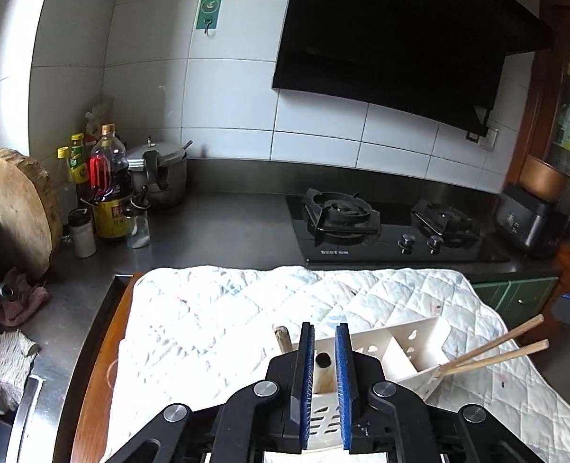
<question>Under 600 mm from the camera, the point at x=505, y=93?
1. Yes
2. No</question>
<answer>2</answer>
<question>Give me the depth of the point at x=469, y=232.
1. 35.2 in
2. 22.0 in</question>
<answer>1</answer>
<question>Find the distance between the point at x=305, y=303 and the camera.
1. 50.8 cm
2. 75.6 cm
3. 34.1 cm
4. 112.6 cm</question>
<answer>1</answer>
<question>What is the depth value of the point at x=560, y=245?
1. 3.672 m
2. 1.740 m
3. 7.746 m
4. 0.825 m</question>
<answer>4</answer>
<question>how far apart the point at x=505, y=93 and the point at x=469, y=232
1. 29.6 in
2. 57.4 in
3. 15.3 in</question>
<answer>1</answer>
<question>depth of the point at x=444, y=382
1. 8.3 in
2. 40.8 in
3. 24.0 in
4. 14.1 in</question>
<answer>4</answer>
